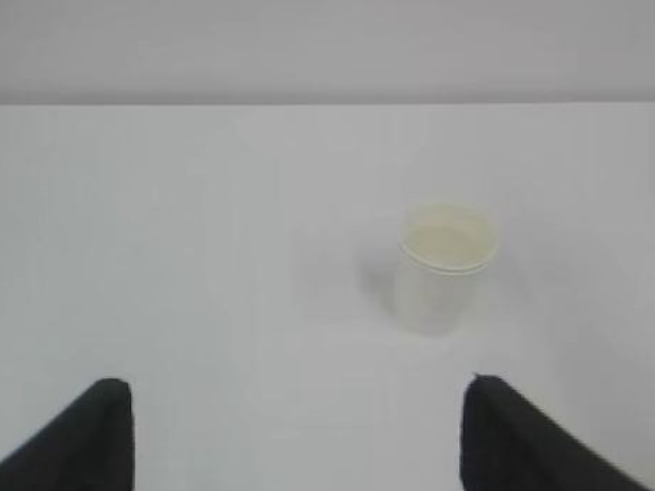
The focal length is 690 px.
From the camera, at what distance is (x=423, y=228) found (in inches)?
20.47

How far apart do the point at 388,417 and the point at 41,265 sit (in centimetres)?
30.3

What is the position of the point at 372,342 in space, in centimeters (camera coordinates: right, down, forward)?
(3.4, 7.3, 52.3)

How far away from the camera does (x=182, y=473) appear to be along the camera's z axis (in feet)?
1.427

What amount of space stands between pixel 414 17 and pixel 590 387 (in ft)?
1.299

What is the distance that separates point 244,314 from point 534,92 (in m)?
0.443

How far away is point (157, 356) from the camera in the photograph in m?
0.498

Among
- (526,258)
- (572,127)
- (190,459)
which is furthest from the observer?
(572,127)

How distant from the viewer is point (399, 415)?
478mm

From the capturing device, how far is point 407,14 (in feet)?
2.296

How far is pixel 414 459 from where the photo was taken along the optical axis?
1.492ft

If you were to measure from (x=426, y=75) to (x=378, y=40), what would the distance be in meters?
0.071

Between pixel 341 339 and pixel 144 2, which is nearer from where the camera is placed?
pixel 341 339

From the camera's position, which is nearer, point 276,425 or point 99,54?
point 276,425

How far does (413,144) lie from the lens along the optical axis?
70.9 centimetres

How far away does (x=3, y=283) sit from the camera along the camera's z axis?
53.9cm

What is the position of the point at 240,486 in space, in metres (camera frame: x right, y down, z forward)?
(-0.055, 0.151, 0.432)

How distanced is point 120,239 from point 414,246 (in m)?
0.251

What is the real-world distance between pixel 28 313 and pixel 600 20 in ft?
2.000

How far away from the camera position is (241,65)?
72.5 cm

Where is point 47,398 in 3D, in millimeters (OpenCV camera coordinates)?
(-192, 105, 466)

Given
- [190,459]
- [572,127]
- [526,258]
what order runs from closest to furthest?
1. [190,459]
2. [526,258]
3. [572,127]

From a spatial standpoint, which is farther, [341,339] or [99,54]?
[99,54]
